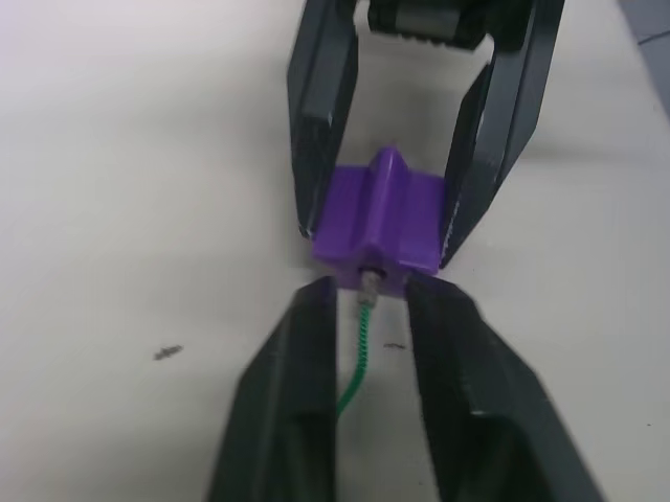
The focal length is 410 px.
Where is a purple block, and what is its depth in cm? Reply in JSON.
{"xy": [382, 209], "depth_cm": 10.0}
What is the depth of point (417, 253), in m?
0.10
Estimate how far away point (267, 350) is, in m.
0.07
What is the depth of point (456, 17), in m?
0.11
